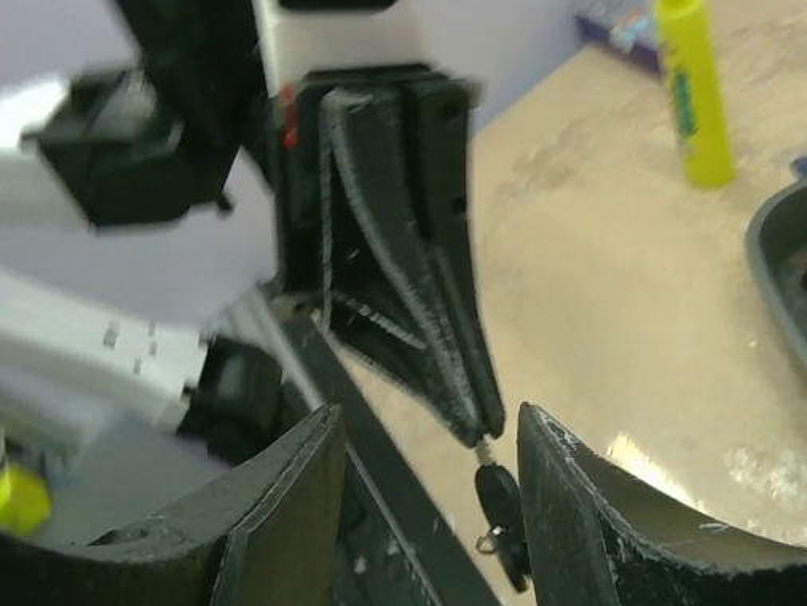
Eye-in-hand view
Input: Could you work out how far sideways the hand must move to line up with the yellow bottle at (688,59)?
Output: Right: 194 mm
Input: How far does the TCP still need to travel forward to reach the level of the yellow bottle at (688,59)?
Output: 384 mm
Input: Along the gripper's forward direction, how far do the fingertips have left to the fruit tray at (788,227)?
Output: 274 mm
Input: left or right for the fruit tray at (788,227)
Output: Right
